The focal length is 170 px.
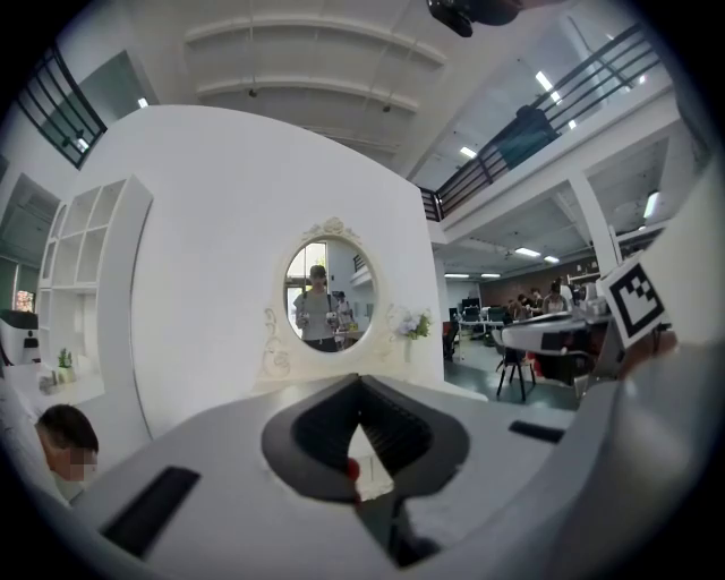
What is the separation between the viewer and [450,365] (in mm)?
2955

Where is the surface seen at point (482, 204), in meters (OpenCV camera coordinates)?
(1.932, -1.345, 2.237)

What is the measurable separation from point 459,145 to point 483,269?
157.06 inches

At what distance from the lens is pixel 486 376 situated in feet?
6.87

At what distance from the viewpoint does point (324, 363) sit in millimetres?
726

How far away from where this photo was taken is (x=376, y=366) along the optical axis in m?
0.80

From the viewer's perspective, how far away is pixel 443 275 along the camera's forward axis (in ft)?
15.03

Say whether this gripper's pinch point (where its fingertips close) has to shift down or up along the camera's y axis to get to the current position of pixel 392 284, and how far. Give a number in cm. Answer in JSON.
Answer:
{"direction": "up", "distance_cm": 7.3}

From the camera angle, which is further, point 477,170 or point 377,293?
point 477,170

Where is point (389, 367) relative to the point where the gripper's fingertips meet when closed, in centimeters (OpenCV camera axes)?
(13.3, 34.5, 69.8)

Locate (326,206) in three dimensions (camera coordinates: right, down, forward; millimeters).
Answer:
(-183, -438, 855)

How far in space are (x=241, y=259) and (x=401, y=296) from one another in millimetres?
816

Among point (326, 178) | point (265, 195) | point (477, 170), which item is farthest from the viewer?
point (477, 170)

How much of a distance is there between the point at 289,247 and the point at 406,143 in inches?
211.18

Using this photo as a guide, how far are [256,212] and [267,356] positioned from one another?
68.5 cm

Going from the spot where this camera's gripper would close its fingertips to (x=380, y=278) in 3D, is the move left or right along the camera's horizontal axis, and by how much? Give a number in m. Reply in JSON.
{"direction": "right", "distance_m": 0.091}

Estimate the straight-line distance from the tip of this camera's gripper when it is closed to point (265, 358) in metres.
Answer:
0.72

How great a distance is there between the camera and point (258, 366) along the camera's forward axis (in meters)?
0.63

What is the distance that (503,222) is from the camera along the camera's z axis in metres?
2.31

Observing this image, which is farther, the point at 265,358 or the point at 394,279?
the point at 394,279

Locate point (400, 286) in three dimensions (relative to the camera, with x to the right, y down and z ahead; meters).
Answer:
(0.217, -0.013, 0.926)

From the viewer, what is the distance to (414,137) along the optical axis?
11.799 feet

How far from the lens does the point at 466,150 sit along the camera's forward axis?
3.67 m

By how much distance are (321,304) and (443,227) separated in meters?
3.28

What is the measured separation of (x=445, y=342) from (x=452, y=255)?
2.14 m

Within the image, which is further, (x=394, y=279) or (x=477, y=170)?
(x=477, y=170)

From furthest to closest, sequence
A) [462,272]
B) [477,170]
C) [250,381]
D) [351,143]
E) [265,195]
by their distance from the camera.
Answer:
[462,272] > [351,143] > [477,170] > [265,195] > [250,381]
